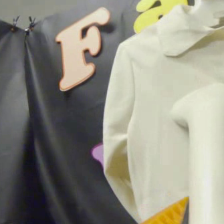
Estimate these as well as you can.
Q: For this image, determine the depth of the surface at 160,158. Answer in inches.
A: 10.4in
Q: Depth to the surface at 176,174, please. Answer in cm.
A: 24.7cm
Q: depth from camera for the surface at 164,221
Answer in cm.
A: 10.7cm
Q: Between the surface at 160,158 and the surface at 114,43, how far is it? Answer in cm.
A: 63.9cm
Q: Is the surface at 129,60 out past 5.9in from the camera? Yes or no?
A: yes
